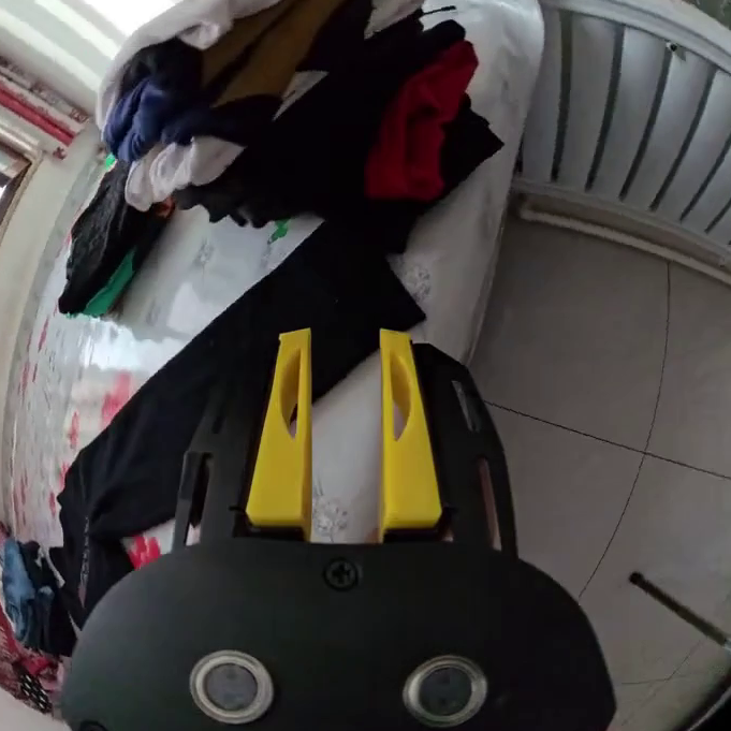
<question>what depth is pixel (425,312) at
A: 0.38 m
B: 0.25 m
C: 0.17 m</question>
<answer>B</answer>
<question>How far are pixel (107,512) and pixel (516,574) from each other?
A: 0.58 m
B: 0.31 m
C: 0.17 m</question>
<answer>A</answer>
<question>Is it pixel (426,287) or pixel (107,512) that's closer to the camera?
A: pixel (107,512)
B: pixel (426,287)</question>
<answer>B</answer>
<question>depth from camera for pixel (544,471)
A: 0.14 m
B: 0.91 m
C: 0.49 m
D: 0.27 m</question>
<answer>B</answer>
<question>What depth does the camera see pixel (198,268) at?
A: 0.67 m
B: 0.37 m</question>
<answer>B</answer>
